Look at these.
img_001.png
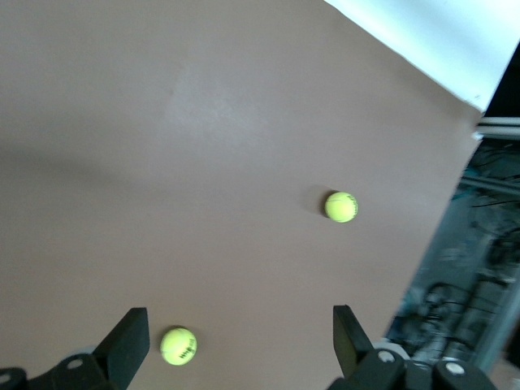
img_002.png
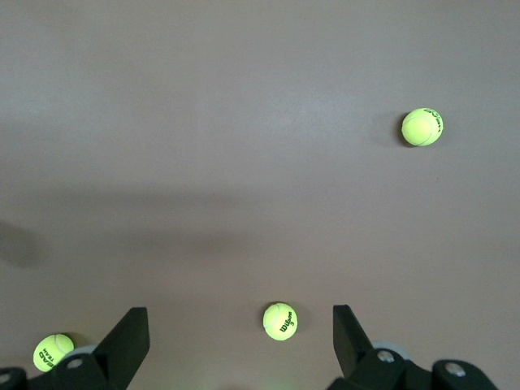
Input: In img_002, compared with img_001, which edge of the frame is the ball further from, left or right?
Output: left
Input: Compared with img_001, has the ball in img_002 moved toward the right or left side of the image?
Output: right
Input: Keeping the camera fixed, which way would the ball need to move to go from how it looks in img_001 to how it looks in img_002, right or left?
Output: right
